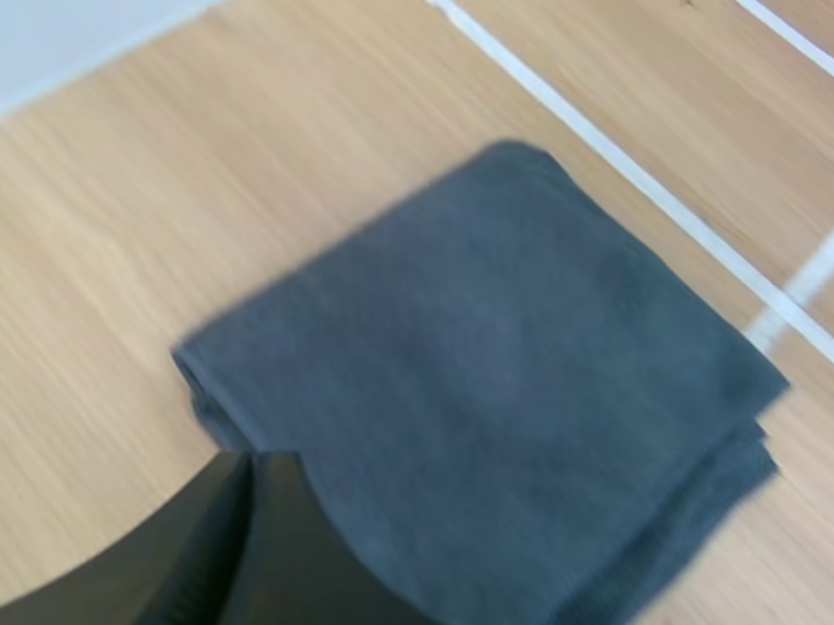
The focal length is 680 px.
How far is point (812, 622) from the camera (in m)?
0.266
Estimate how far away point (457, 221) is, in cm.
28.1
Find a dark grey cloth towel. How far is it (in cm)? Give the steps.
Location: (516, 408)
Edge pixels: (332, 251), (676, 572)
Size in pixels = sqrt((676 - 332)^2 + (572 - 251)^2) = 471 px
True size: about 18.2 cm
Distance from the camera = focal length * true size / size in pixels = 680 * 18.2 / 471 = 26.3 cm
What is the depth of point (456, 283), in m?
0.267
